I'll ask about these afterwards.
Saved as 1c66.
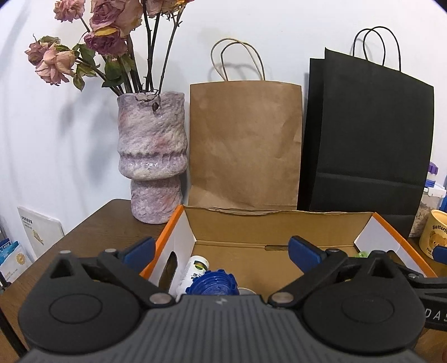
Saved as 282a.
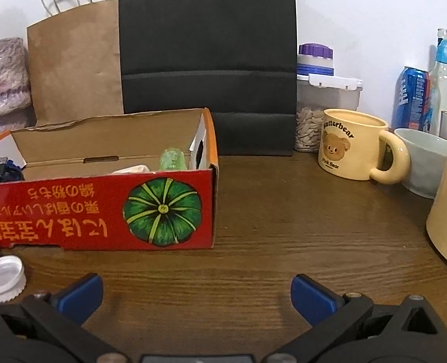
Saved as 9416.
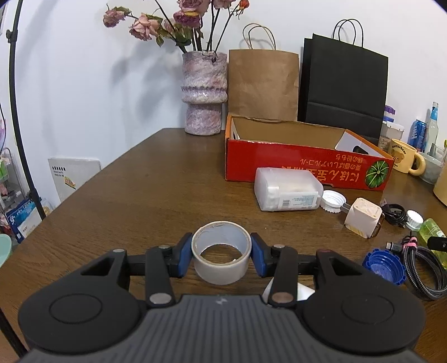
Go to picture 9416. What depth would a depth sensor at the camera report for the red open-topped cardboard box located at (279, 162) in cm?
31.7 centimeters

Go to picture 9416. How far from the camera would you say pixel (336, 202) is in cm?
26.4 centimeters

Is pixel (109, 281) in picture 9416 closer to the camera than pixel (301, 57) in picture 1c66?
yes

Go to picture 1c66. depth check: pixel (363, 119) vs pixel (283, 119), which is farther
pixel (283, 119)

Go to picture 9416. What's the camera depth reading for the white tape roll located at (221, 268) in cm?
12.3 centimeters

